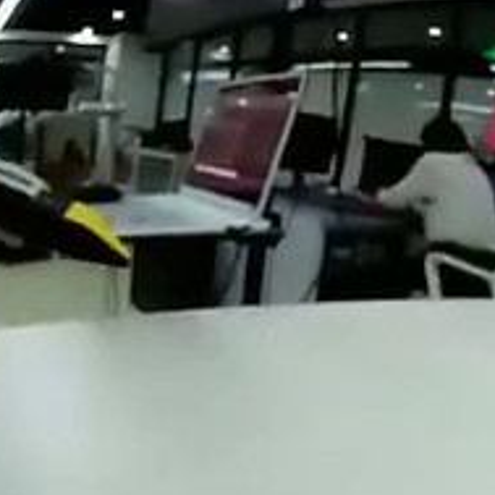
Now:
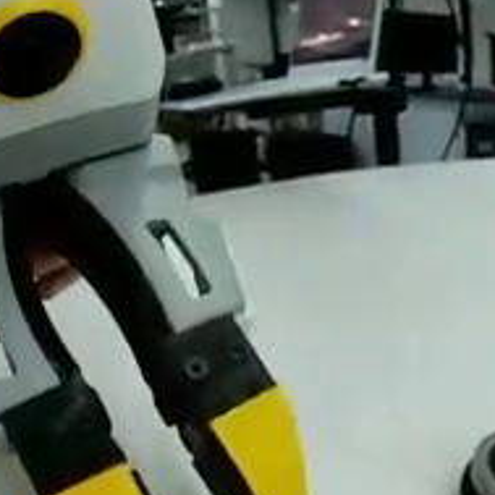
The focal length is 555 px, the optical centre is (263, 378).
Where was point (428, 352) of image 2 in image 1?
out of view
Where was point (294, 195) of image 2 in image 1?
[173, 328]
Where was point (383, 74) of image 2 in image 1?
[267, 219]
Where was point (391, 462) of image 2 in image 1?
out of view
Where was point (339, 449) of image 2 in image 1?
out of view
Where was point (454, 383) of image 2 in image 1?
out of view
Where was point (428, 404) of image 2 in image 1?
out of view
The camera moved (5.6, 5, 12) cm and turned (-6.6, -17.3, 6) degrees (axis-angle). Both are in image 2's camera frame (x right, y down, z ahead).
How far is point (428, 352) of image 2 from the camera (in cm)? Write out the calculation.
Match in image 1: out of view, so can't triangulate
Estimated depth ≈ 25.4 cm
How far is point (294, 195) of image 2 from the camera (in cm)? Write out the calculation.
Match in image 1: (173, 328)
Lens distortion: too large to triangulate
Estimated depth ≈ 54.0 cm
